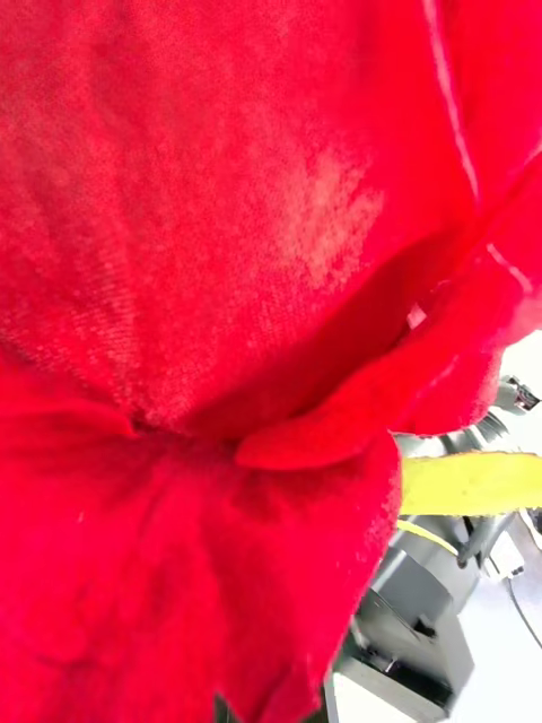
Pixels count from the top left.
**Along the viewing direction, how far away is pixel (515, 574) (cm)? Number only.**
197

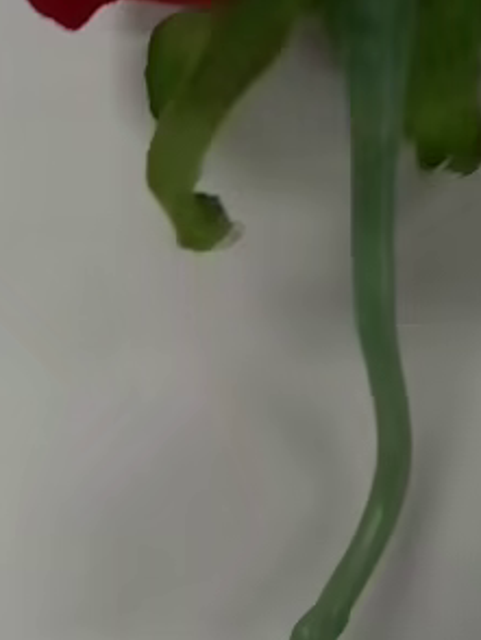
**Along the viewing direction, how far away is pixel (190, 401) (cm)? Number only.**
13

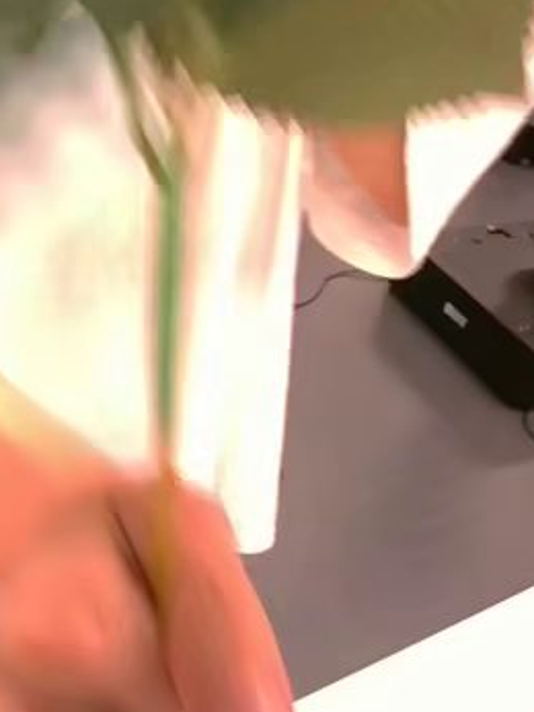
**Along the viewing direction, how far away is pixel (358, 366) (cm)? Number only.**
214

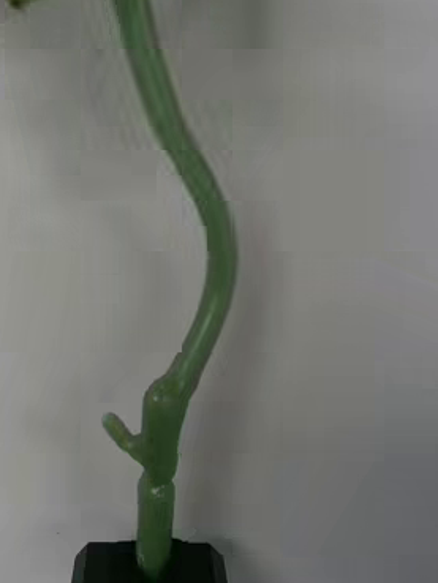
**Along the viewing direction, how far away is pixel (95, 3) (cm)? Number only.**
10

